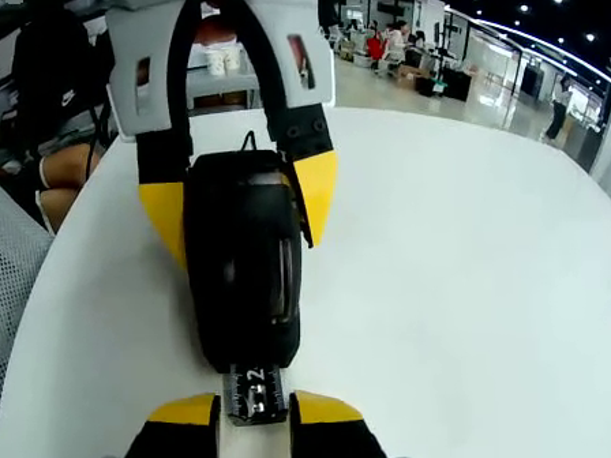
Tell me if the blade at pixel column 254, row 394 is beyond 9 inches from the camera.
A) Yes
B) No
B

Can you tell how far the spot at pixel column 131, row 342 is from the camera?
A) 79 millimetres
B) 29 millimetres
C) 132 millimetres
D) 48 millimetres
C

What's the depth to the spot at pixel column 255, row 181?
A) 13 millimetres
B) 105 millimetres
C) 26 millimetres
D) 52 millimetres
B

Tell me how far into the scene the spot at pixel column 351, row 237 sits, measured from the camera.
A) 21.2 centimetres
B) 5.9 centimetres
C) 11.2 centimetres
A

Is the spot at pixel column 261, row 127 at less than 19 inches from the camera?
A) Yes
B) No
A

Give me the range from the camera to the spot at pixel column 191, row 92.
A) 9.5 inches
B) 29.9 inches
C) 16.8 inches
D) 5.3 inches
B

